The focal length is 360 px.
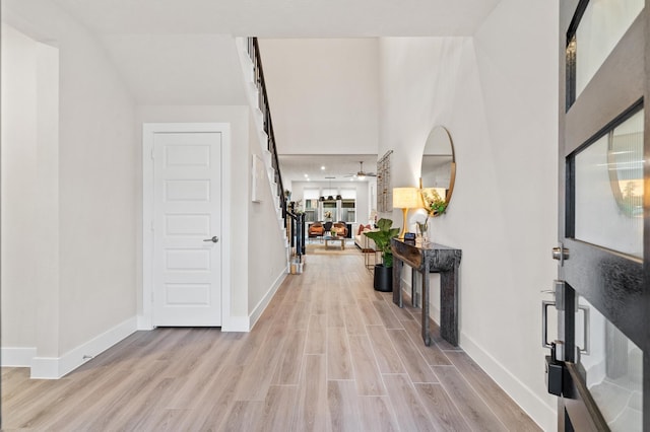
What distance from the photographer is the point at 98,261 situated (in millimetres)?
2945

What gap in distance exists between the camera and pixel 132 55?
3.07m

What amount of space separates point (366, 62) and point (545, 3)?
6.22 meters

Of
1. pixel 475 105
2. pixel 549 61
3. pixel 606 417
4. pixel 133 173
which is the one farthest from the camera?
pixel 133 173

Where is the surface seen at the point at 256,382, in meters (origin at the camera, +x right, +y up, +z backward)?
(-0.47, -1.15, -2.44)

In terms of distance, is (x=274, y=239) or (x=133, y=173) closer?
(x=133, y=173)

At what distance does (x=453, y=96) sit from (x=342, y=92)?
489 centimetres

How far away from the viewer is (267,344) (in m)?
3.15

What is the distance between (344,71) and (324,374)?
683 cm

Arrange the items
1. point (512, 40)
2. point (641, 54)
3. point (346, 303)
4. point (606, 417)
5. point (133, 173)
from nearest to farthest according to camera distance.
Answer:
point (641, 54)
point (606, 417)
point (512, 40)
point (133, 173)
point (346, 303)

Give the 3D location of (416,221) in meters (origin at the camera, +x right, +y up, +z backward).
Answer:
(1.12, -0.07, -4.34)

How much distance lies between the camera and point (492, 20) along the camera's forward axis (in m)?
2.49

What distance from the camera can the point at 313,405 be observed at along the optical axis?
7.11 ft

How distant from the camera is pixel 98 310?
9.66ft

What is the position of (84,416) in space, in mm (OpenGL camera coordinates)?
(-1398, -1168, -2068)

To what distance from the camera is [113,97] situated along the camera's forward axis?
10.3 ft

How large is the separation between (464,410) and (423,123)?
123 inches

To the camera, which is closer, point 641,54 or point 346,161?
point 641,54

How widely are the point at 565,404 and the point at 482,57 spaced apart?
235 cm

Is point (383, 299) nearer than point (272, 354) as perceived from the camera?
No

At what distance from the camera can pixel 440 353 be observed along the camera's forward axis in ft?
9.66

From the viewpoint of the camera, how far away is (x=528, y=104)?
209cm

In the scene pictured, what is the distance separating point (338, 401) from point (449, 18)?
2.72 m
